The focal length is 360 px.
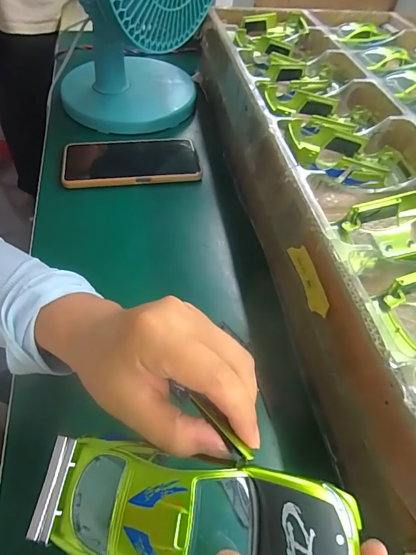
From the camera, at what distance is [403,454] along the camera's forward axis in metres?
0.199

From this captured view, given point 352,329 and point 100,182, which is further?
point 100,182

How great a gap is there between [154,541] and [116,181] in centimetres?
34.7

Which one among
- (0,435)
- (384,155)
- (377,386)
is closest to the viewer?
(377,386)

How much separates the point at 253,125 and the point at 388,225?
160 millimetres

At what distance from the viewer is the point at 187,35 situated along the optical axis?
1.450 ft

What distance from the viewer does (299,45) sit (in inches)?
20.83

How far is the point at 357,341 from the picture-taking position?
0.223 meters

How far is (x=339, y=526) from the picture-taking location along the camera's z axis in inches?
5.87

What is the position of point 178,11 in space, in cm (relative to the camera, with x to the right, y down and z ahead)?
(-3.7, -31.7, 40.1)

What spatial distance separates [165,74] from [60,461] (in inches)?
21.83

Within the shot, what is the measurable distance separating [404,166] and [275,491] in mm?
347

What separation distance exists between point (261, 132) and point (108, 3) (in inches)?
7.63

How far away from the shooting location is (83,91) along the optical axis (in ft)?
1.583

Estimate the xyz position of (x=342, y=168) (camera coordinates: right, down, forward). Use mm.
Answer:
(118, -102, 331)

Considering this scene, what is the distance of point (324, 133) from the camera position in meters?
0.355

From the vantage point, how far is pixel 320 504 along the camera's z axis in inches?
5.96

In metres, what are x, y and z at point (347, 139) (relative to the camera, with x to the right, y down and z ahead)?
(0.135, -0.141, 0.362)

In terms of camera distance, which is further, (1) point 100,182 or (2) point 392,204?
(1) point 100,182

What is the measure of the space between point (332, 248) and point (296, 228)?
4.8cm

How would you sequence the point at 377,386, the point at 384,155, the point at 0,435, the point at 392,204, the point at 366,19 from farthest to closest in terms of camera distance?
the point at 366,19, the point at 384,155, the point at 0,435, the point at 392,204, the point at 377,386

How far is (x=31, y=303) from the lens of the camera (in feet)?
0.753
